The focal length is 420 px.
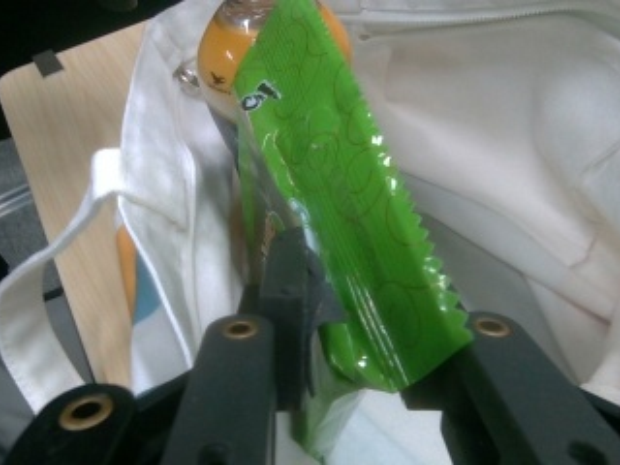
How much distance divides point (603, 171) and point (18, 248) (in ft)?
4.386

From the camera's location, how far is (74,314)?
24.1 centimetres

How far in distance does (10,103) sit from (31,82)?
0.106 feet

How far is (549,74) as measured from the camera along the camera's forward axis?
0.188m

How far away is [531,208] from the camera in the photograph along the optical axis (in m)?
0.225

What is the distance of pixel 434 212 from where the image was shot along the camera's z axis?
0.240 metres

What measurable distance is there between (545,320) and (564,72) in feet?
0.376

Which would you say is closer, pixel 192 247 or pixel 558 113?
pixel 192 247

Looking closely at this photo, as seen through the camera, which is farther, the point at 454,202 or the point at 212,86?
the point at 454,202

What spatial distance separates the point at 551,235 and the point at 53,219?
31.2 centimetres

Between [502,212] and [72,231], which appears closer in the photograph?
[72,231]

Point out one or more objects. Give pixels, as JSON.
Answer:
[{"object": "green packet", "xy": [340, 223]}]

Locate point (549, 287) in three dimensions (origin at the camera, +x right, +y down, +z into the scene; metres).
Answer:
(0.118, 0.027, 0.208)

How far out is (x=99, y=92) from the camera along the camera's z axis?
37.3cm

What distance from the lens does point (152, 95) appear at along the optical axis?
0.624 feet

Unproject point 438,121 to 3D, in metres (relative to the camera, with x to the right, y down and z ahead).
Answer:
(0.079, -0.068, 0.259)

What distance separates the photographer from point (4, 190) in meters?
1.276

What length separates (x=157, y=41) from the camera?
223mm
